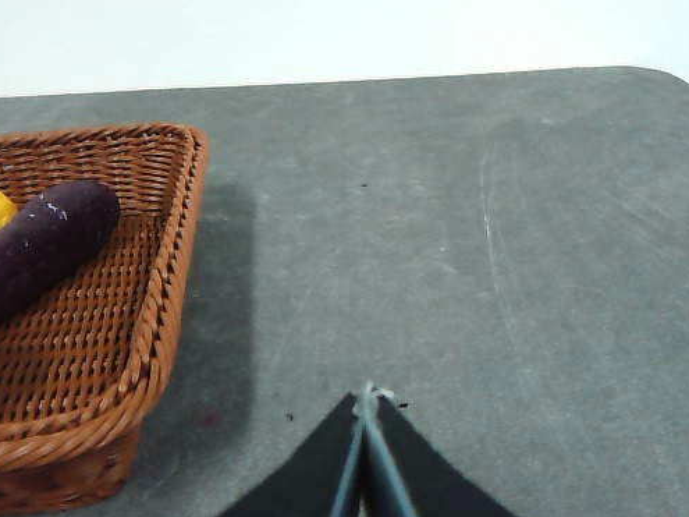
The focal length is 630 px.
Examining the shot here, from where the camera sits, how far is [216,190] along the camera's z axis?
49.0cm

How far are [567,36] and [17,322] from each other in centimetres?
62.7

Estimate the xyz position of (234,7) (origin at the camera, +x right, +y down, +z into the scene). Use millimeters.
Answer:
(-113, -259, 669)

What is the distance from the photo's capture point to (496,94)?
0.67 metres

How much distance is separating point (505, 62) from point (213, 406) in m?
0.57

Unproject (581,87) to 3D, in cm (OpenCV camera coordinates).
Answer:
(25.6, -18.5, 68.1)

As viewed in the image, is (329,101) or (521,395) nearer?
(521,395)

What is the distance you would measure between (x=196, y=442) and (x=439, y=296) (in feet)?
0.52

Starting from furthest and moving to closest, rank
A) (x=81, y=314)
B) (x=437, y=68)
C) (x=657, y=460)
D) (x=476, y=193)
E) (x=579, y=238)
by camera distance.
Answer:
(x=437, y=68)
(x=476, y=193)
(x=579, y=238)
(x=81, y=314)
(x=657, y=460)

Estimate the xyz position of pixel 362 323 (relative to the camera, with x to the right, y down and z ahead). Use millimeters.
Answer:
(10, 36, 342)

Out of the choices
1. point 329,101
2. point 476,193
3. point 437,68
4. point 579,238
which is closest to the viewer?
point 579,238

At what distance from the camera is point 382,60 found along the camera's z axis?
0.71 meters

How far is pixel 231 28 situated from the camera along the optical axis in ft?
2.23

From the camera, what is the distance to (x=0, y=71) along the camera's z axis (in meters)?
0.69

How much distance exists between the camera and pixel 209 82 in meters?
0.71

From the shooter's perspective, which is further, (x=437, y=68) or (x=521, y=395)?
(x=437, y=68)

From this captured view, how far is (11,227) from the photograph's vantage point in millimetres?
337

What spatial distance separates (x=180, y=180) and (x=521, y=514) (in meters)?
0.24

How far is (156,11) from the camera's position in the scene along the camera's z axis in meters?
0.67

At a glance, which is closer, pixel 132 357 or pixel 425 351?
pixel 132 357

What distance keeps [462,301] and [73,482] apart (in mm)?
216

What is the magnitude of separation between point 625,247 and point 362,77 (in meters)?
0.41

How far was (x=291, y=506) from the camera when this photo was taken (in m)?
0.08
